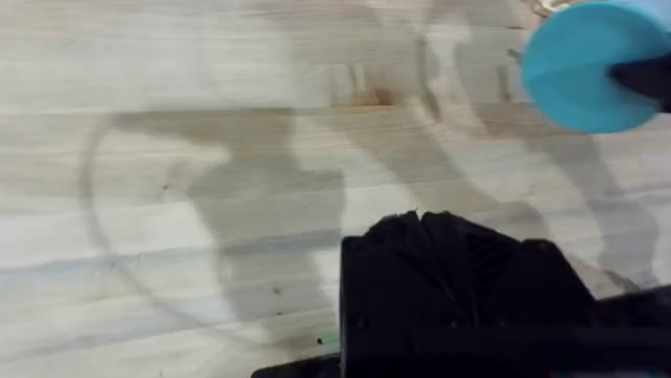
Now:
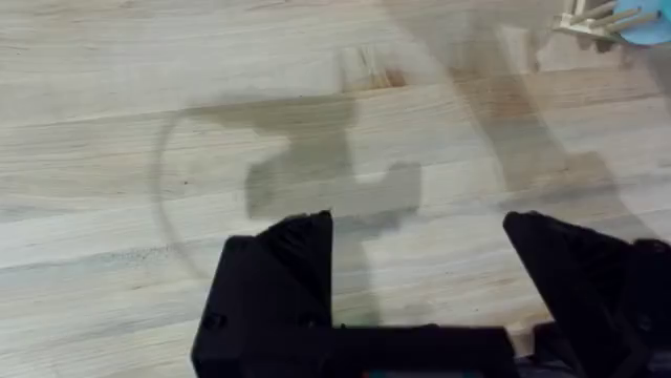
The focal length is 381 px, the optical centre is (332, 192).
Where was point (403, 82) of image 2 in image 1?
[390, 101]
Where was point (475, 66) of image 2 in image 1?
[454, 92]
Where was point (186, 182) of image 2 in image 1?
[164, 187]
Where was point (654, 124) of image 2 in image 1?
[602, 157]
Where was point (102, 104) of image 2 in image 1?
[76, 98]
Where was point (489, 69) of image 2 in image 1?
[466, 96]
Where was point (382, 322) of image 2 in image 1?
hidden
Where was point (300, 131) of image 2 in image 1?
[287, 142]
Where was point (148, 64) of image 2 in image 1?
[132, 60]
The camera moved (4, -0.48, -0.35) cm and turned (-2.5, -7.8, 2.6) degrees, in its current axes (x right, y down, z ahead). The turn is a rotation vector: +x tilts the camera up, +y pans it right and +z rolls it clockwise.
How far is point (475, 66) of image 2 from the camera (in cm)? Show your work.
Match in image 1: (454, 92)
Lens distortion: small
With the camera's turn undone = (454, 92) rotated by (2.5, 7.8, -2.6) degrees = (511, 61)
Disparity in x = 511 − 475 = 36 px
Pixels from centre = 511 − 332 = 179 px
Depth = (focal length × move right − pixels from centre × move ahead) ÷ disparity = (381 × 4 − 179 × (-0.35)) ÷ 36 = (1524 − (-62.65)) ÷ 36 = 1586.65 ÷ 36 = 44.1 cm
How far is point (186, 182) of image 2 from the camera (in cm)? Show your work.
Match in image 1: (164, 187)
Lens distortion: small
With the camera's turn undone = (164, 187) rotated by (2.5, 7.8, -2.6) degrees = (222, 177)
Disparity in x = 222 − 186 = 36 px
Pixels from centre = 222 − 332 = -110 px
Depth = (focal length × move right − pixels from centre × move ahead) ÷ disparity = (381 × 4 − (-110) × (-0.35)) ÷ 36 = (1524 − 38.5) ÷ 36 = 1485.5 ÷ 36 = 41.3 cm
